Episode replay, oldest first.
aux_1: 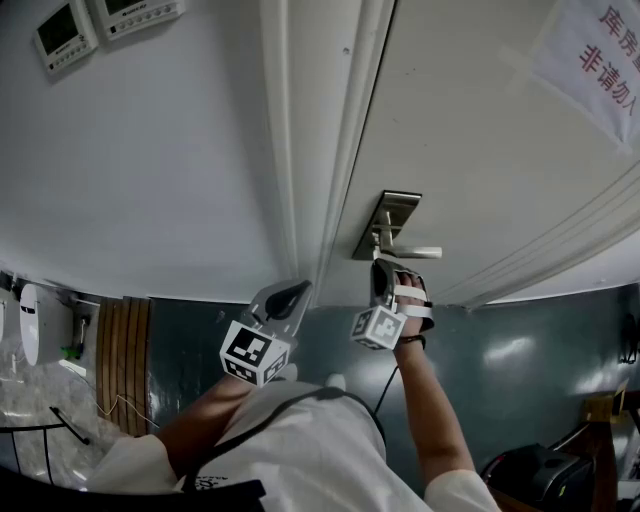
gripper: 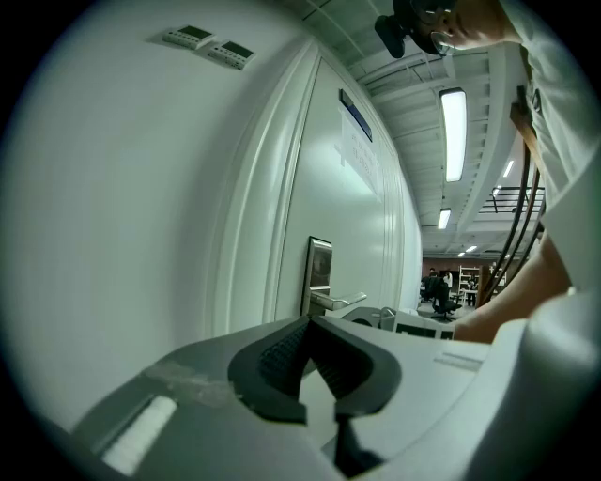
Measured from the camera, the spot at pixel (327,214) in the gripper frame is 32.9 cm away.
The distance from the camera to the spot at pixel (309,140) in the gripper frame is 28.8 cm.
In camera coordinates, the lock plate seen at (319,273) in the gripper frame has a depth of 29.5 cm.
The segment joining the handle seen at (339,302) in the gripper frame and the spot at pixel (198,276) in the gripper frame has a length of 24.1 cm.
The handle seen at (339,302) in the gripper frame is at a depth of 26.2 cm.
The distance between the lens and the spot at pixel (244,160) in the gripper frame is 16.6 cm.
